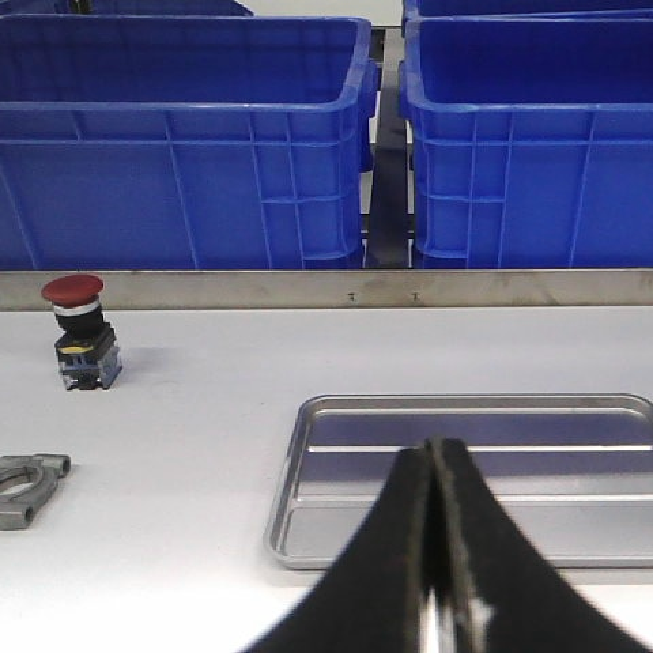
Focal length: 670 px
Is the red-capped push button left or right of the gripper, and by how much? Tell me briefly. Maybe 24.1 cm left.
To grab the grey metal clamp block, do I steer left or right? Tell me briefly. Easy: left.
From the fingertips, how far forward (along the gripper axis) is the red-capped push button? Tell me briefly. Approx. 33.0 cm.
What distance along the pointing axis separates the jaws from the grey metal clamp block? Tell me briefly. 22.6 cm in the pointing direction.
What distance is the silver-grey tray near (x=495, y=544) from the robot's fingertips? Tell me briefly. About 3.6 cm from the silver-grey tray.
